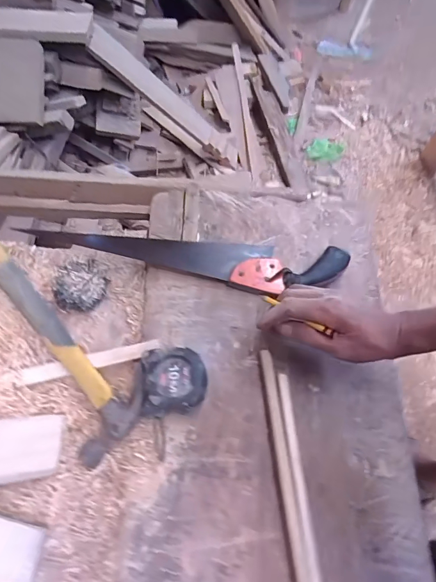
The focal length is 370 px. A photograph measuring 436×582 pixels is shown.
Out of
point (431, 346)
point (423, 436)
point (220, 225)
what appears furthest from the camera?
point (423, 436)

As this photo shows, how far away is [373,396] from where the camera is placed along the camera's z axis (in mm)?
508

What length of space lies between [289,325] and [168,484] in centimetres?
24.0

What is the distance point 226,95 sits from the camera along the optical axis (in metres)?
1.548

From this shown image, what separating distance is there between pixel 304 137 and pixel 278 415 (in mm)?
1365

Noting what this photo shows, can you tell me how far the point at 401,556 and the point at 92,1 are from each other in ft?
4.355

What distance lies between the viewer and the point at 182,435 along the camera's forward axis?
1.538ft

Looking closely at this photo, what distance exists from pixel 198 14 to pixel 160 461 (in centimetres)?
186.5

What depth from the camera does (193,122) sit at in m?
1.239

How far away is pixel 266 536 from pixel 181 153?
1.287m

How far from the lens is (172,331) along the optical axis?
0.526 metres

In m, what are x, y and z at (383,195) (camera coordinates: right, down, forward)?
(0.675, -0.396, 1.529)

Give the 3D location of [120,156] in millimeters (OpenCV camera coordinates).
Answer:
(-373, -512, 1362)

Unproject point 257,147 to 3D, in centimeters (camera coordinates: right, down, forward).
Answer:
(15.9, -58.7, 148.4)

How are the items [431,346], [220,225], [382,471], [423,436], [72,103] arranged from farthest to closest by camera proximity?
[423,436], [72,103], [220,225], [382,471], [431,346]

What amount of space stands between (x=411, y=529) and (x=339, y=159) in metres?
1.406

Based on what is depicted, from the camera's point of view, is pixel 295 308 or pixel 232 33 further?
pixel 232 33

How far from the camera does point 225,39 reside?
5.684 ft

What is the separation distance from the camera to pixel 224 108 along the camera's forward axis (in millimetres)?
1530

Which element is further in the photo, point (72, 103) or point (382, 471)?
point (72, 103)

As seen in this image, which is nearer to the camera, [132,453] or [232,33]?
[132,453]

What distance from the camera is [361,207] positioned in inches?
58.19

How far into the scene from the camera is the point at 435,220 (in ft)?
5.138
